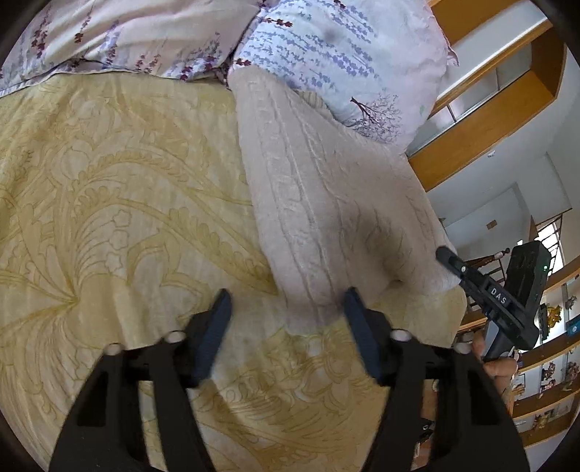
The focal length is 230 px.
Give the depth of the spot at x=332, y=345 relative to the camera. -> 6.0 inches or so.
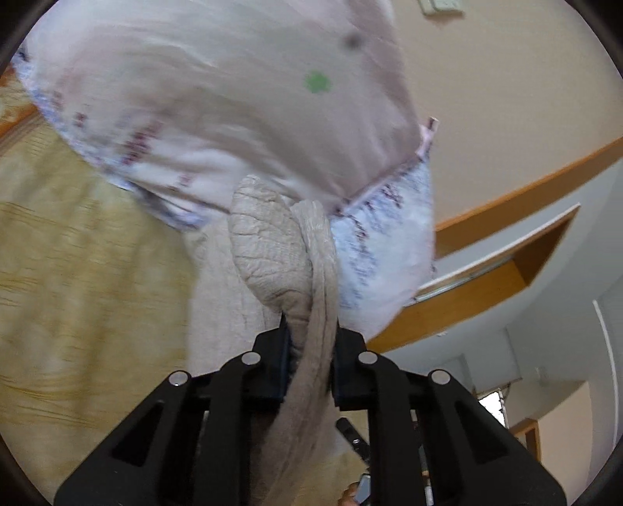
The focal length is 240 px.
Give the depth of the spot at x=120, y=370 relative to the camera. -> 4.6 inches or so.
